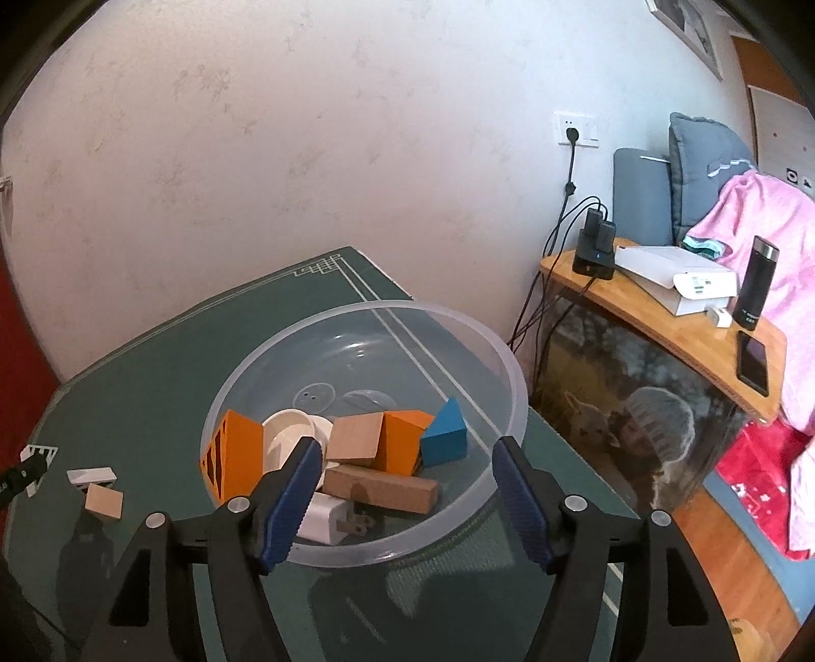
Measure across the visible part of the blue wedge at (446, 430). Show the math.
Physical span ≈ 2.4 cm
Edges: (422, 436), (465, 426)
Apparent span = √((465 - 422)² + (436 - 426)²) = 44 px
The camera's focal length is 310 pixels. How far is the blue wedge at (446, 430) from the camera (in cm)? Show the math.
Distance from the camera = focal length × physical span / apparent span = 310 × 2.4 / 44 = 16.9 cm
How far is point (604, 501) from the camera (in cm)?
14.3
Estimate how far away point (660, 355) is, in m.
0.46
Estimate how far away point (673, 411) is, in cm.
45.6
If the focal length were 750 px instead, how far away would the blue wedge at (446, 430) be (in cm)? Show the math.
Distance from the camera = focal length × physical span / apparent span = 750 × 2.4 / 44 = 40.9 cm
